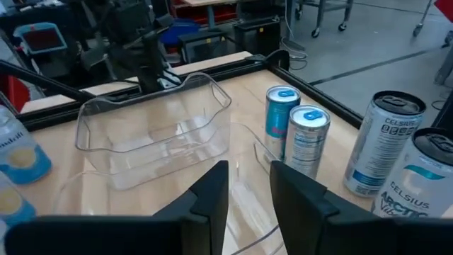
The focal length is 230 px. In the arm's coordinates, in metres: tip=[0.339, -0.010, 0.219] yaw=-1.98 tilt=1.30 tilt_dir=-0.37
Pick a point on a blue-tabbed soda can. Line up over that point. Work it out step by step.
Blue-tabbed soda can: pixel (284, 95)
Spot straight below the gripper: below the image
Error right in the image ≈ 0.063 m
Error up in the image ≈ 0.233 m
Image right, in the arm's axes = (cos(yaw), sin(yaw)) = (cos(-1.98), sin(-1.98)) = (-0.398, -0.917)
Image up, in the arm's axes = (-sin(yaw), cos(yaw)) = (0.917, -0.398)
Move = error right × image right + error up × image up = 0.063 × (-0.398, -0.917) + 0.233 × (0.917, -0.398) = (0.189, -0.151) m
Goal = tip + move = (0.339, -0.010) + (0.189, -0.151) = (0.528, -0.161) m
Length of the move = √(0.189² + (-0.151)²) = 0.242 m
Lined up before the move (within 0.02 m)? 0.242 ≥ 0.02, so no
